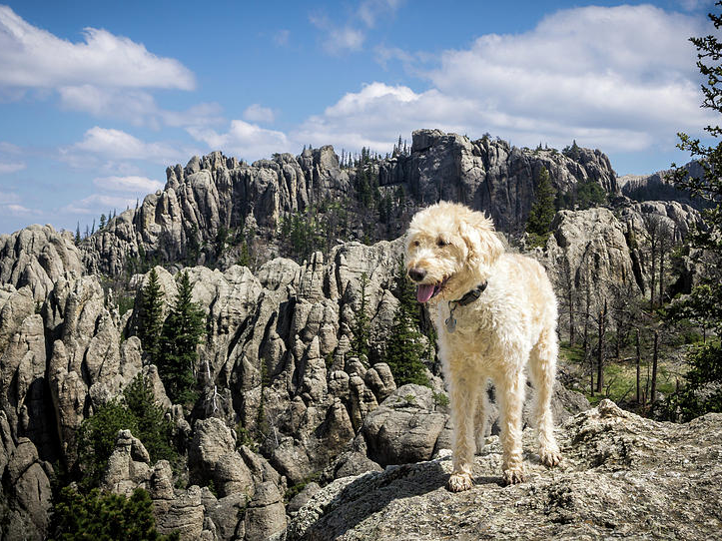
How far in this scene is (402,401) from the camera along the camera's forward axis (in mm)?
26234

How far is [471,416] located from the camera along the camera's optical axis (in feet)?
15.5

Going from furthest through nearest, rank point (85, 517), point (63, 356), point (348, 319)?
point (348, 319) > point (63, 356) > point (85, 517)

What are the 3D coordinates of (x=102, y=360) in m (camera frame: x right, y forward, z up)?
(-19.53, 38.98, -6.84)

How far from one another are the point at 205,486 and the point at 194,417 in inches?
620

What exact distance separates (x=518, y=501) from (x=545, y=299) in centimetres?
200

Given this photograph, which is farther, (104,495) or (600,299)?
(600,299)

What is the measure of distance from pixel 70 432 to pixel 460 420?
37.7 metres

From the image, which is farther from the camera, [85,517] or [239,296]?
[239,296]

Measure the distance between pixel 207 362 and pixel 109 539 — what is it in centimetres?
3312

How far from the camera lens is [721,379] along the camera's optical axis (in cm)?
1500

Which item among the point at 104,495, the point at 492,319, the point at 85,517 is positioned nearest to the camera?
the point at 492,319

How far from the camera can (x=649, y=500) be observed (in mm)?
3437

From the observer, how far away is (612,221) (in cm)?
6226

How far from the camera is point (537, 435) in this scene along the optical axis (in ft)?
16.3

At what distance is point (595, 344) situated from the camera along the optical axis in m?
43.9

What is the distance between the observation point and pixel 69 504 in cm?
2110

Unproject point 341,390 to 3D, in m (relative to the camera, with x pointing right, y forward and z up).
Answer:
(-1.35, 34.95, -8.18)

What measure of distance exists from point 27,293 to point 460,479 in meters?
47.7

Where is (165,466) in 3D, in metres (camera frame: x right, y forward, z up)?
(-8.50, 22.39, -8.53)

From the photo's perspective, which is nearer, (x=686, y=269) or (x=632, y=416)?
(x=632, y=416)

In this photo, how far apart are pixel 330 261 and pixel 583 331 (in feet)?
99.4

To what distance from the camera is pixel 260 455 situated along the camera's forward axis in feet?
101
